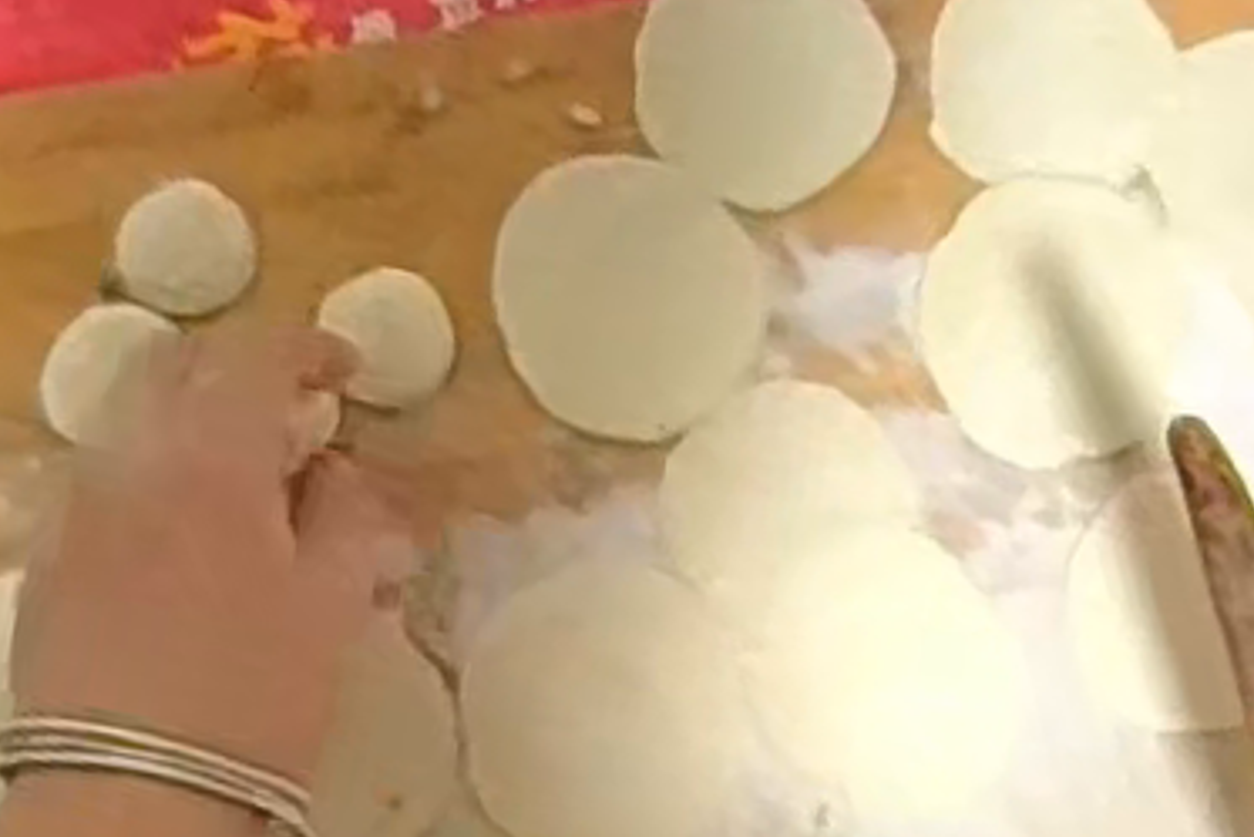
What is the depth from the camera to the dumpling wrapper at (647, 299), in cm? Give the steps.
Edge pixels: (631, 155), (631, 443)
True span across the view ≈ 7.3 cm
Span in pixels = 443 - 155 = 288 px
Focal length ≈ 1990 px
Distance from the camera = focal length · true span / span in pixels = 1990 · 7.3 / 288 = 50.4 cm
